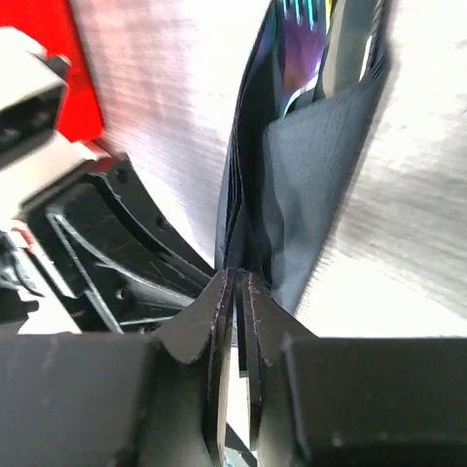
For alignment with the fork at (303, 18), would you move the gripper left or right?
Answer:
Right.
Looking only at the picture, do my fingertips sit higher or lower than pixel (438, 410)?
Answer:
Higher.
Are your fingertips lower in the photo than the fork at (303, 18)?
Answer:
Yes.
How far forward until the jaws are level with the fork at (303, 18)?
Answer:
1.9 in.
